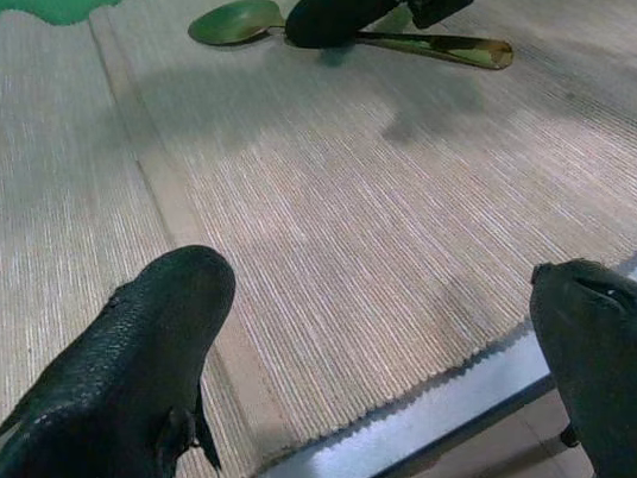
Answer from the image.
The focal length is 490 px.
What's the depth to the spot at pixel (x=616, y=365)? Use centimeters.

7.2 cm

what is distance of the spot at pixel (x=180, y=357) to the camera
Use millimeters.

78 mm

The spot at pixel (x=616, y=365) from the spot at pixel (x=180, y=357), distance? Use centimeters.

6.7 cm

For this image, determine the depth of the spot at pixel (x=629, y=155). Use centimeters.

17.0 cm

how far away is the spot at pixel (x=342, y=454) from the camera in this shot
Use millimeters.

125 mm

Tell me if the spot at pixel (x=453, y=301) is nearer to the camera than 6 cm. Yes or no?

No

